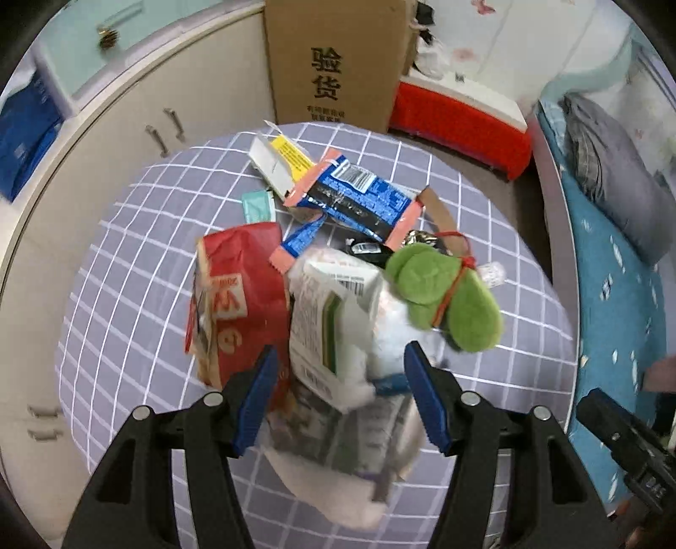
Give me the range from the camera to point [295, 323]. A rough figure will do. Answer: Roughly 16 cm
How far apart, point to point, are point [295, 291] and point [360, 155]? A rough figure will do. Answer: Roughly 19 cm
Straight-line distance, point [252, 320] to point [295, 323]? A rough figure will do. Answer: Roughly 3 cm
